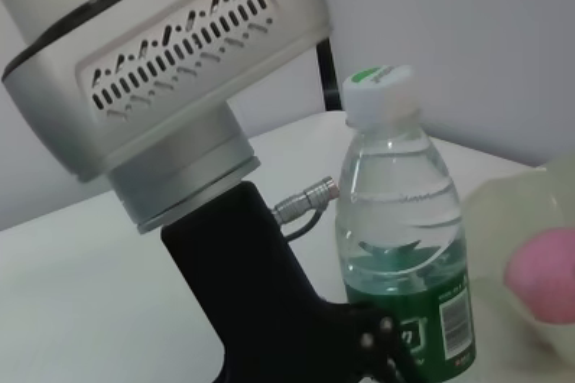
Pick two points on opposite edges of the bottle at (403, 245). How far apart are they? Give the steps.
Real size: about 5.8 cm
Edges: (338, 252), (464, 240)
Size in pixels = sqrt((464 - 338)^2 + (252 - 240)^2) = 127 px
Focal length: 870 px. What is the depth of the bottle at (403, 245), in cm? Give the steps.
Distance from the camera = focal length * real size / size in pixels = 870 * 5.8 / 127 = 39.7 cm
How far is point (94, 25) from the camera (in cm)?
26.9
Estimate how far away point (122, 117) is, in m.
0.276
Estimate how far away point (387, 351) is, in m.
0.352
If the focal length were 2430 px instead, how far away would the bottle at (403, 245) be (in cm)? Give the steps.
Distance from the camera = focal length * real size / size in pixels = 2430 * 5.8 / 127 = 111.0 cm
